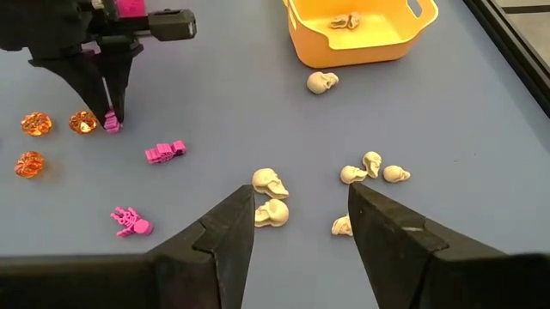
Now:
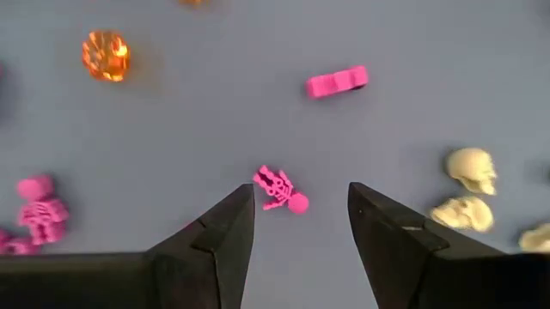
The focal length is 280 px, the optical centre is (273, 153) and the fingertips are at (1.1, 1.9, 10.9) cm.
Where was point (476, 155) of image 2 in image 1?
[260, 170]
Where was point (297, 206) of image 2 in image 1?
[140, 228]
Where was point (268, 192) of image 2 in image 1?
[120, 222]
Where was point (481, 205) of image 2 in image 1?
[277, 202]
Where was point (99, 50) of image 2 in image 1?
[24, 162]
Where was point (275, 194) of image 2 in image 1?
[125, 222]
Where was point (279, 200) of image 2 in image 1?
[128, 226]
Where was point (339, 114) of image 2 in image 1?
[172, 170]
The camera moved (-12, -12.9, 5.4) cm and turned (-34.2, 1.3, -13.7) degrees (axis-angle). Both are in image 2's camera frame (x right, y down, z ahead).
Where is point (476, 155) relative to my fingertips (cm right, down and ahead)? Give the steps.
Same point in image 1: (260, 170)
Lens distortion: small
Corrected for the turn = (260, 170) rotated by (34.2, -1.3, 13.7) degrees = (269, -17)
Shift in x = 269 - 476 = -207 px
Pixels from centre = 269 - 273 = -4 px
Depth = (focal length * move right - pixels from centre * move ahead) / shift = (280 * (-12) - (-4) * 5.4) / (-207) = (-3360 - (-21.6)) / (-207) = -3338.4 / (-207) = 16.1 cm
Right of the camera ~ 11.9 cm
Down from the camera ~ 0.1 cm
Offset = (right, down, depth) - fingertips = (11.9, 0.1, 16.1) - (1.1, 1.9, 10.9) = (10.8, -1.8, 5.2) cm
Between the fingers? no
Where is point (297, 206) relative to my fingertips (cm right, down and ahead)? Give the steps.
Same point in image 1: (140, 228)
Lens distortion: small
Corrected for the turn = (140, 228) rotated by (34.2, -1.3, 13.7) degrees = (130, 19)
Shift in y = 19 - 206 = -187 px
Pixels from centre = 19 - 153 = -134 px
Depth = (focal length * move down - pixels from centre * move ahead) / shift = (280 * (-12.9) - (-134) * 5.4) / (-187) = (-3612 - (-723.6)) / (-187) = -2888.4 / (-187) = 15.4 cm
Right of the camera = (x - centre x) * depth / focal length = (297 - 273) * 15.4 / 280 = 1.3 cm
Down from the camera = (y - centre y) * depth / focal length = (206 - 153) * 15.4 / 280 = 2.9 cm
Offset = (right, down, depth) - fingertips = (1.3, 2.9, 15.4) - (1.1, 1.9, 10.9) = (0.2, 1.0, 4.5) cm
Between the fingers? no
